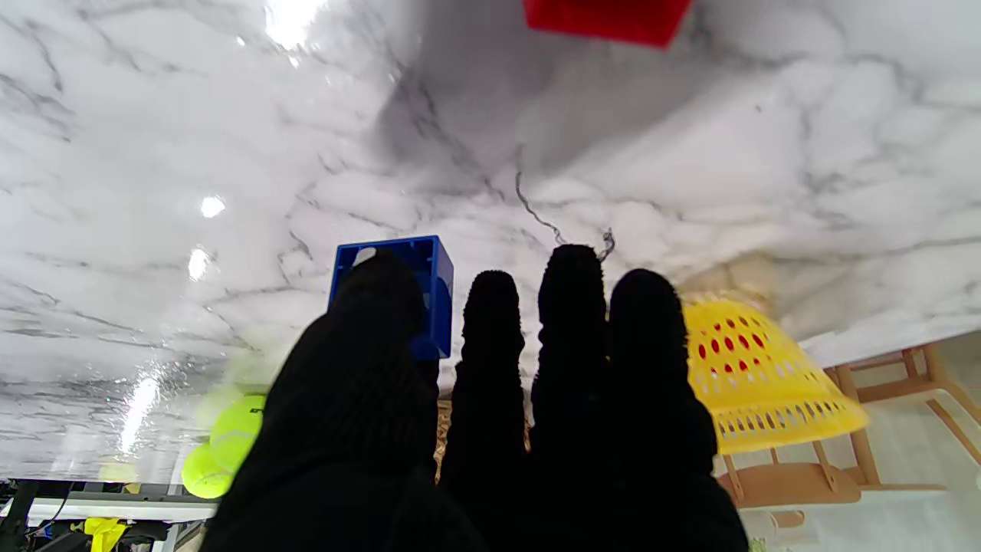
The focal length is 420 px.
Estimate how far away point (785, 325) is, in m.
0.29
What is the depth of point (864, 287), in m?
0.24
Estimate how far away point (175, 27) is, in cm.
10.3
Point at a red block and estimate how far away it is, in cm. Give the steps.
Pixel: (634, 24)
Edges: (528, 24), (678, 24)
Size in pixels = 678 - 528 = 150 px
True size ≈ 3.1 cm
Distance = focal length · true size / size in pixels = 420 · 3.1 / 150 = 8.7 cm
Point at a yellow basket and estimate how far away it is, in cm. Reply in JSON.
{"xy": [771, 397], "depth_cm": 18.8}
